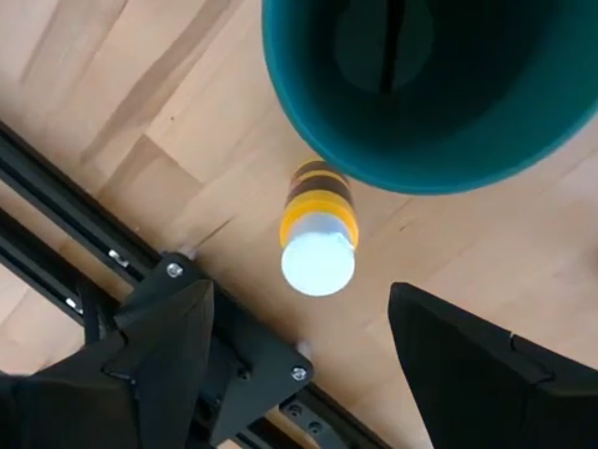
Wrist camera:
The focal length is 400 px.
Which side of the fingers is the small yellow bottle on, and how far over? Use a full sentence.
Lining my fingers up with the small yellow bottle takes a sideways move of 1.0 centimeters to the right.
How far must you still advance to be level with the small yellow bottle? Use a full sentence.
The remaining forward travel before the fingers are even with the small yellow bottle is 4.2 centimeters.
